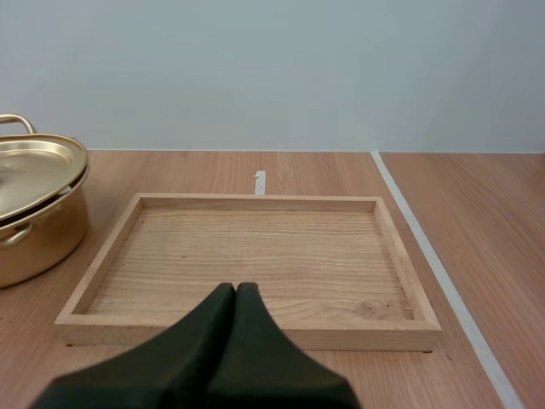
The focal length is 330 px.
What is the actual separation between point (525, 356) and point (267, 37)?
1.278ft

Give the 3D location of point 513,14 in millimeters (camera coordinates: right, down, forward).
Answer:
(272, -219, 376)

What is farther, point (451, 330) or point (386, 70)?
point (386, 70)

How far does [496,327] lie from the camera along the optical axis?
0.25 metres

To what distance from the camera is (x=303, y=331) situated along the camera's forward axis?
0.22 m

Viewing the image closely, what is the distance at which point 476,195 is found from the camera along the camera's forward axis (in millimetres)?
390

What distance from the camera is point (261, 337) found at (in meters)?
0.07

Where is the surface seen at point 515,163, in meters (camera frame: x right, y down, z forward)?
(0.334, -0.061, 0.456)

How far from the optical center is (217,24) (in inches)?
14.99

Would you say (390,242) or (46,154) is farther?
(46,154)

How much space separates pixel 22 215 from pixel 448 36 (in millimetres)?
465

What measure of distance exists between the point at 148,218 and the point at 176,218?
0.094 feet

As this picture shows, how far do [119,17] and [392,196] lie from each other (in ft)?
1.24

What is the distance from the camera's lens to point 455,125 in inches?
17.97

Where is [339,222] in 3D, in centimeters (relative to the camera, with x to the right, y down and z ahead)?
(6.4, 1.6, 33.3)

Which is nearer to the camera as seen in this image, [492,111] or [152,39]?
[152,39]

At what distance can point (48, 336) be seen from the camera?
237mm

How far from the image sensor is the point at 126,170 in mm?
431

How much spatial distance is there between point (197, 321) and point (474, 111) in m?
0.49

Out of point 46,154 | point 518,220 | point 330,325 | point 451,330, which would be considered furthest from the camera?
point 518,220

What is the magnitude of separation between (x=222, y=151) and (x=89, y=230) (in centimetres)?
21.0

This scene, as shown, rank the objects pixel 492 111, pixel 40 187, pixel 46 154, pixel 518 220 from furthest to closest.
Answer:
pixel 492 111 > pixel 518 220 > pixel 46 154 > pixel 40 187

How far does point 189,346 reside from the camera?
68 millimetres
